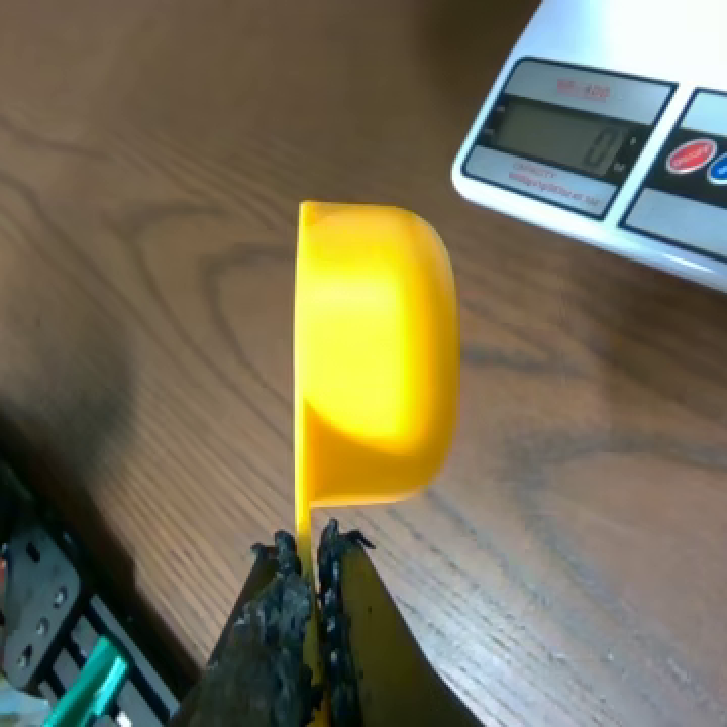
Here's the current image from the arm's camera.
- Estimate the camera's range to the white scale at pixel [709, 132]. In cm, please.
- 22.7 cm
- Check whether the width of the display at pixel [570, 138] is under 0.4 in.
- nope
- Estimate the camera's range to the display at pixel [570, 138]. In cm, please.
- 25.8 cm
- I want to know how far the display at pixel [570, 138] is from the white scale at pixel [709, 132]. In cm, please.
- 4.8 cm
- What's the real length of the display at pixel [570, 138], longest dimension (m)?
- 0.049 m
